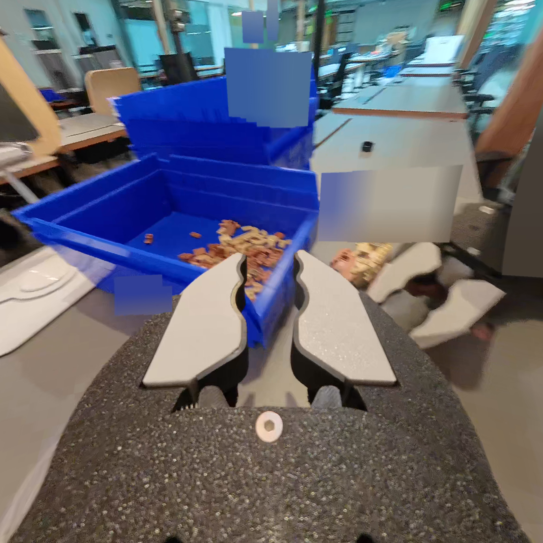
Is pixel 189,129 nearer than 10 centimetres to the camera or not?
No.
